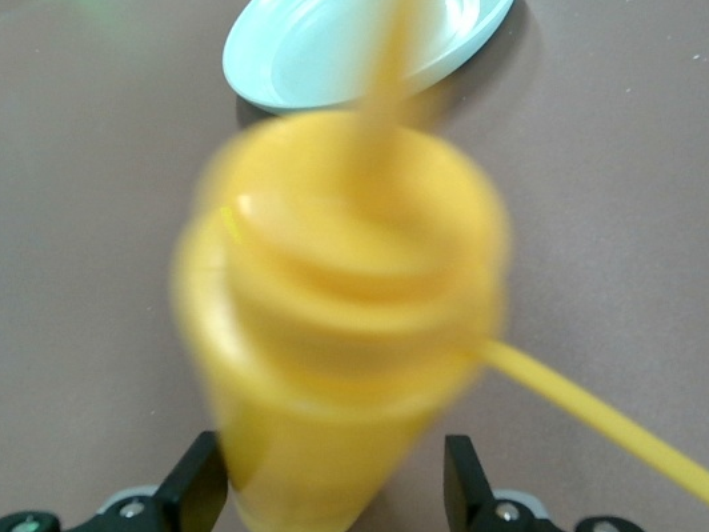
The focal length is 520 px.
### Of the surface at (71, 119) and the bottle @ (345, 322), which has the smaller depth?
The bottle @ (345, 322).

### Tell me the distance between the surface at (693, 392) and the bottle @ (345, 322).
118 mm.

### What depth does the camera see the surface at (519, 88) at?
264 mm.

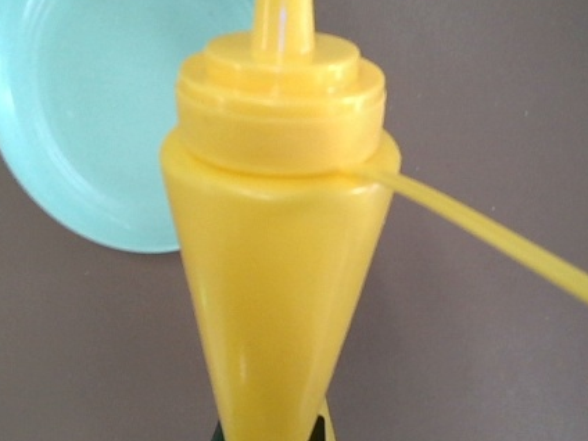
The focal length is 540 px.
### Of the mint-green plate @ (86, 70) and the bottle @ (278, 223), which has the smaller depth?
The bottle.

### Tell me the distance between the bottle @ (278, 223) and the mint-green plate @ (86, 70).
306 mm.

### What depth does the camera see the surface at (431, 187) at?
331 mm.

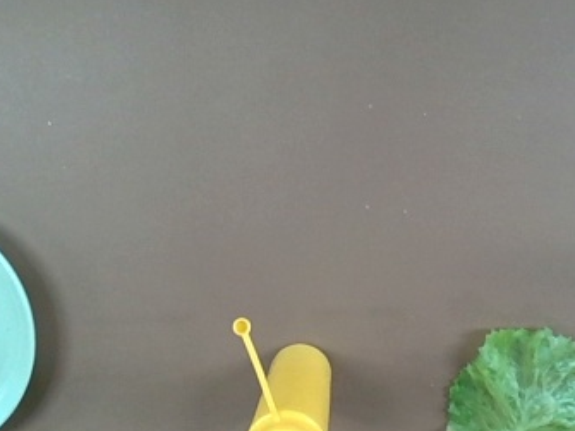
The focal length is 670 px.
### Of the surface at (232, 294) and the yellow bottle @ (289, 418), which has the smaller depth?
The yellow bottle @ (289, 418).

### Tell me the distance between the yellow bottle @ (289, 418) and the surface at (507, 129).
265 mm.

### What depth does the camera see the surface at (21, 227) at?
523 mm.

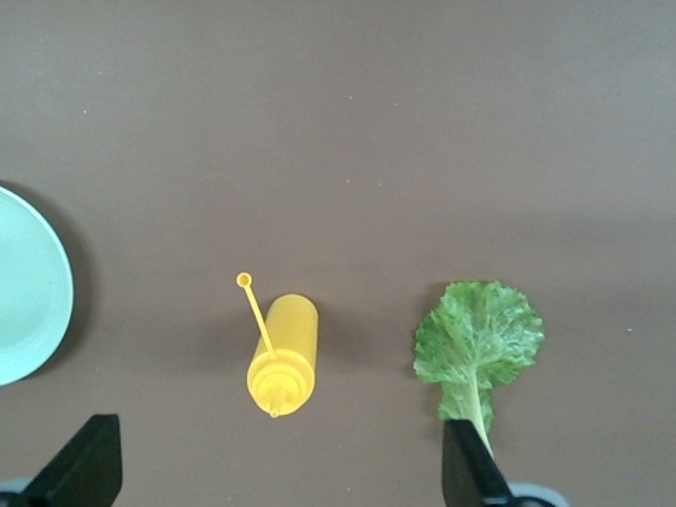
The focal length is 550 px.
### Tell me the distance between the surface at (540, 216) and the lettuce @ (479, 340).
126 mm.

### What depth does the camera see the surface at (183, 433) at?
548 mm.

